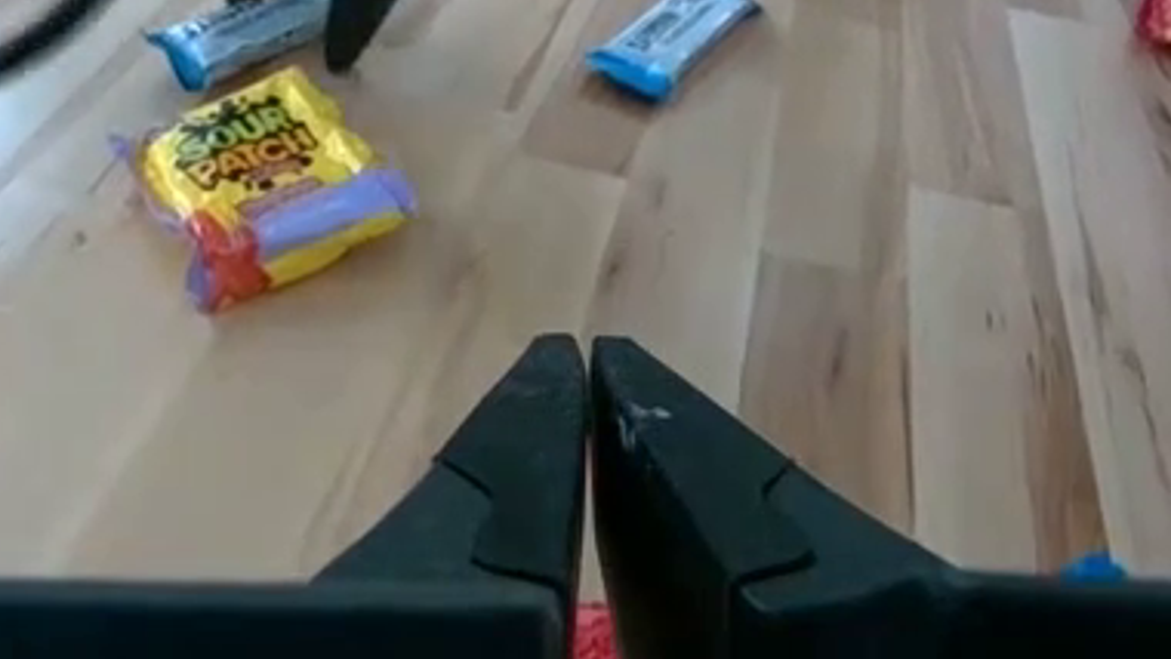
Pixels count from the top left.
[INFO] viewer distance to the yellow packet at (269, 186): 278 millimetres.
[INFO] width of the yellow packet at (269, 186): 59 millimetres.
